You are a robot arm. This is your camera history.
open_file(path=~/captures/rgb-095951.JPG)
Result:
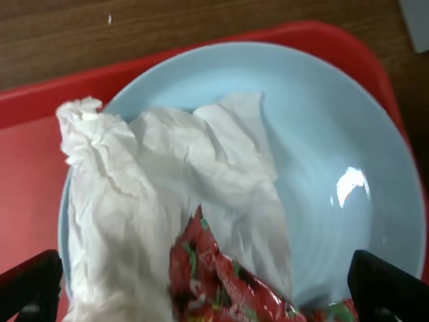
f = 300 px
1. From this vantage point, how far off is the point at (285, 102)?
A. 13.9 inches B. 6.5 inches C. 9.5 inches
B
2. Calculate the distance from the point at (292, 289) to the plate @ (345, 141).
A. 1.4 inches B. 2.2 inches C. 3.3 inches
C
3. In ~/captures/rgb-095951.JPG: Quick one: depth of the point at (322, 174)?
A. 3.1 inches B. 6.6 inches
B
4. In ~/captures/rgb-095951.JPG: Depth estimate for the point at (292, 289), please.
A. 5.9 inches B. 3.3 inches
A
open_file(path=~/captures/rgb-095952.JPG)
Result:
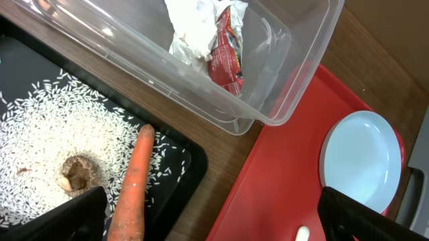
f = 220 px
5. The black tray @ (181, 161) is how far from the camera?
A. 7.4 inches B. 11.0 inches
B
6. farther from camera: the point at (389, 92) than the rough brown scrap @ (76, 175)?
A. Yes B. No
A
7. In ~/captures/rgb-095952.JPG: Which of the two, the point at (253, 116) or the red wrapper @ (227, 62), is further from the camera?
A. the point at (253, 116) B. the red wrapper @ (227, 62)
B
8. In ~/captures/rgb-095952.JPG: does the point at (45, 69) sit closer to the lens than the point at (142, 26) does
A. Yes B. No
A
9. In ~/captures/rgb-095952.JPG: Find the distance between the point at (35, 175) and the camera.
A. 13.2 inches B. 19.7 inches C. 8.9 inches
C
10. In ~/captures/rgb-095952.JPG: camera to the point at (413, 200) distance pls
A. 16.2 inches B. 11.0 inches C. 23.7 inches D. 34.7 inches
A
